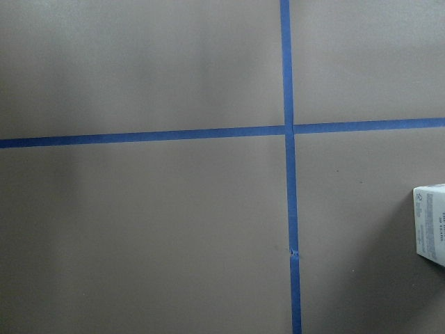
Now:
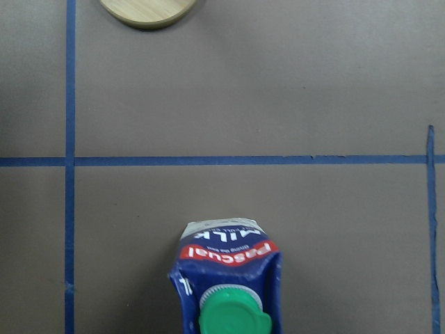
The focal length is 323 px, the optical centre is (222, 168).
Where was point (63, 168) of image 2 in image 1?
[283, 136]
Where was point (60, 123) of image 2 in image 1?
[277, 90]
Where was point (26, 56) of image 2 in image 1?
[239, 22]
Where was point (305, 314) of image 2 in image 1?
out of view
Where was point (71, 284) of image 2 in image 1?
[296, 251]
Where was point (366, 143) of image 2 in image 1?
out of view
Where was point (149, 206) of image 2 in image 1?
[373, 172]
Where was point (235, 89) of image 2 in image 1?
out of view
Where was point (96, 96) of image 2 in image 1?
[314, 60]
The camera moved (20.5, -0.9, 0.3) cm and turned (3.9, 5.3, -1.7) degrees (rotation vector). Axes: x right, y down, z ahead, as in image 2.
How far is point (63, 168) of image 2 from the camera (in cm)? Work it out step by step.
Same point in image 1: (283, 136)
Lens distortion: small
Without the rotation = (283, 136) rotated by (-3.9, -5.3, 1.7) degrees = (253, 160)
Shift in x = 253 − 63 = 190 px
Pixels from centre = 253 − 222 = 31 px
Depth = (focal length × move right − pixels from centre × move ahead) / shift = (323 × 20.5 − 31 × 0.3) / 190 = (6621.5 − 9.3) / 190 = 6612.2 / 190 = 34.8 cm
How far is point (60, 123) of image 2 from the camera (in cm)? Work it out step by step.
Same point in image 1: (277, 90)
Lens distortion: small
Without the rotation = (277, 90) rotated by (-3.9, -5.3, 1.7) degrees = (248, 115)
Shift in x = 248 − 60 = 188 px
Pixels from centre = 248 − 222 = 26 px
Depth = (focal length × move right − pixels from centre × move ahead) / shift = (323 × 20.5 − 26 × 0.3) / 188 = (6621.5 − 7.8) / 188 = 6613.7 / 188 = 35.2 cm
